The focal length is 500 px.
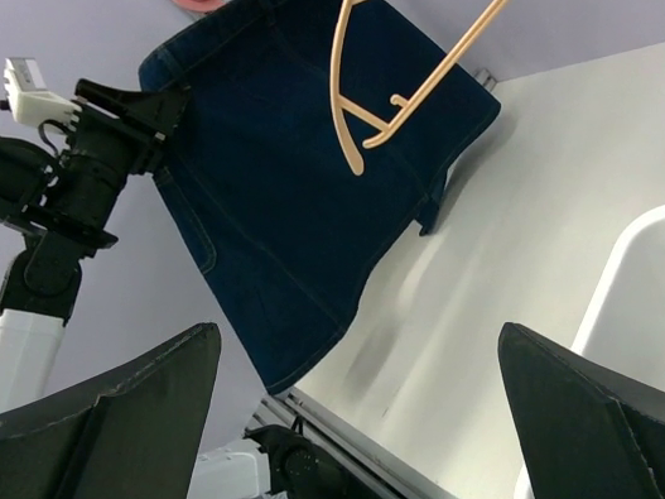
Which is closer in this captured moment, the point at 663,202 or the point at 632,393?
the point at 632,393

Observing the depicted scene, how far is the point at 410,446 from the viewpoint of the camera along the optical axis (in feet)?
2.049

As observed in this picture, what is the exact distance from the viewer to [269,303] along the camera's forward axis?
0.628 m

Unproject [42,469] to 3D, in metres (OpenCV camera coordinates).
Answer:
(-0.040, 0.031, 0.069)

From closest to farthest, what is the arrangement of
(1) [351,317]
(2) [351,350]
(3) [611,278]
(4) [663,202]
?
1. (3) [611,278]
2. (4) [663,202]
3. (1) [351,317]
4. (2) [351,350]

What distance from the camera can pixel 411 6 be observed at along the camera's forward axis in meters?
0.948

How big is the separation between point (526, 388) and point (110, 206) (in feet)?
1.642

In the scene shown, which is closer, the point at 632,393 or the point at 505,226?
the point at 632,393

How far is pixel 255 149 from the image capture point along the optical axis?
0.621 meters

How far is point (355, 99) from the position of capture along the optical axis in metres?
0.699

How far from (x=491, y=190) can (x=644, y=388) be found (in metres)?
0.747

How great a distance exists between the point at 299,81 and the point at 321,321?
1.030ft

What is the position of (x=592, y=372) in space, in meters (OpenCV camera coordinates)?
(0.055, 0.026, 0.099)

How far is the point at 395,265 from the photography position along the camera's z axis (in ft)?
2.858

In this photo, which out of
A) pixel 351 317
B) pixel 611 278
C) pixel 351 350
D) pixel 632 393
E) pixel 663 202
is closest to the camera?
pixel 632 393

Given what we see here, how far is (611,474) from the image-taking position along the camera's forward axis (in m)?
0.079

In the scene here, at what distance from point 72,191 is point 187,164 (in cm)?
12.6

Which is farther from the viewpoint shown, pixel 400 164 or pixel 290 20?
pixel 400 164

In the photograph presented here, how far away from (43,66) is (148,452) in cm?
76.6

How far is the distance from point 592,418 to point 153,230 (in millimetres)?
795

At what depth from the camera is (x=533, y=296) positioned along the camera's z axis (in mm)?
616

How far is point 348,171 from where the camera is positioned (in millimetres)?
683

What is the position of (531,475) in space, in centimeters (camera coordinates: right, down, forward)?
(5.0, 5.6, 11.8)
